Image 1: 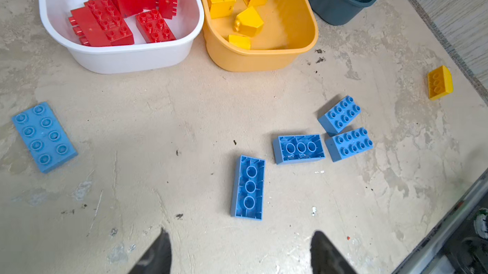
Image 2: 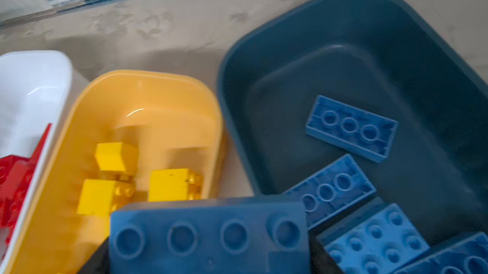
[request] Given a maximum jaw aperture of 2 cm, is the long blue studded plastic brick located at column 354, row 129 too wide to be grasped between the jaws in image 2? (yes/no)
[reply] yes
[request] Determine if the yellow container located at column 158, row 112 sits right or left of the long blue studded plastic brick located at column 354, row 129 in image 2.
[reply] left
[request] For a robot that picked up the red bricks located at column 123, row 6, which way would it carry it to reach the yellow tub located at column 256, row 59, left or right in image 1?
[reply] right
